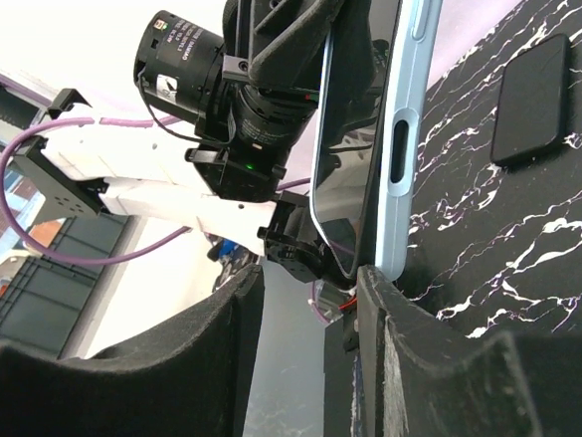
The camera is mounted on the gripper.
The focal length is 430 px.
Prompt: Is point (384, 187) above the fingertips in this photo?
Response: yes

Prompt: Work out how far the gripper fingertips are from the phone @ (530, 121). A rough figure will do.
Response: 0.36 m

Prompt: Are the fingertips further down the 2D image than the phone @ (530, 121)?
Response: yes

